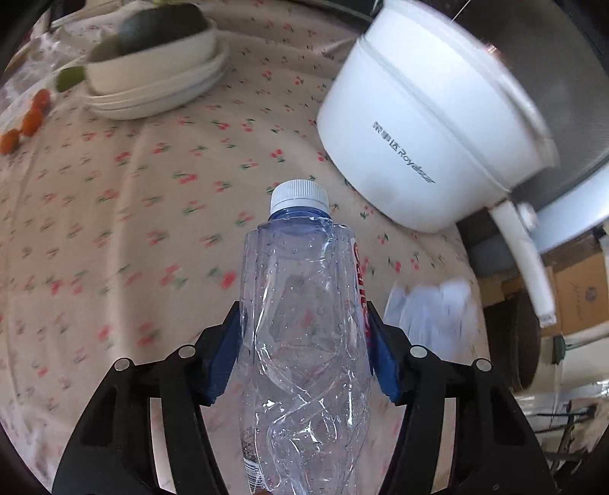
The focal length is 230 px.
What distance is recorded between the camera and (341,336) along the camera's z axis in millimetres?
90

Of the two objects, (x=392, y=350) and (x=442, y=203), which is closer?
(x=392, y=350)

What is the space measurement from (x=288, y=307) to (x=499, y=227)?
0.264 meters

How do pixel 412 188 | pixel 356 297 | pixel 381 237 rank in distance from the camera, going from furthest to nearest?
1. pixel 381 237
2. pixel 412 188
3. pixel 356 297

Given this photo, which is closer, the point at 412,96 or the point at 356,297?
the point at 356,297

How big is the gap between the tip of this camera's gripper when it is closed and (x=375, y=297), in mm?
86

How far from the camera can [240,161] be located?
7.48 inches

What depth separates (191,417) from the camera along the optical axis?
0.046 meters

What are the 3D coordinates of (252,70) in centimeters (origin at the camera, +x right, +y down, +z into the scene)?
(-7.0, -24.1, 24.5)

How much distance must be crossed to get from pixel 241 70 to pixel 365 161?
0.716ft

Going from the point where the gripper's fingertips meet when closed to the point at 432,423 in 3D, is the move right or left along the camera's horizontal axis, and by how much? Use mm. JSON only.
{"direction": "right", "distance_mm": 35}

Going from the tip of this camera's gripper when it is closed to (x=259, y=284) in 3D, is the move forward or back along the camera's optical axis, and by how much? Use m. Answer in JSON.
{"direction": "back", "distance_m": 0.027}

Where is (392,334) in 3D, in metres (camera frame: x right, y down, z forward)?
(0.036, 0.035, 0.086)

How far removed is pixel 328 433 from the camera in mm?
76

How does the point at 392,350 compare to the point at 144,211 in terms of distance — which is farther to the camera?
the point at 144,211

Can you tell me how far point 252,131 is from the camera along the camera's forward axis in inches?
8.13

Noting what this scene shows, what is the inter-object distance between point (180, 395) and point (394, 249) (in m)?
0.212

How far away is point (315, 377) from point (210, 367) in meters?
0.041

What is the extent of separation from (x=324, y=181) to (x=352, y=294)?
0.143m

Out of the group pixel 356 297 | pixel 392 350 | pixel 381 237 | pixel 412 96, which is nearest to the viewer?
pixel 392 350

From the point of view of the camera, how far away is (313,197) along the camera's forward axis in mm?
119

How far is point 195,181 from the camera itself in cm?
16.8

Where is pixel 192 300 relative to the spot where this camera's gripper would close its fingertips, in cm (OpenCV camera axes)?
(-7.2, -0.1, 0.8)

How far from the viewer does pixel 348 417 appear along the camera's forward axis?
0.077 meters

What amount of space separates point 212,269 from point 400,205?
0.547 ft

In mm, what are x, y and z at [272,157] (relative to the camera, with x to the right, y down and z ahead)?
(-29, -84, 204)

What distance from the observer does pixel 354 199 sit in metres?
0.221
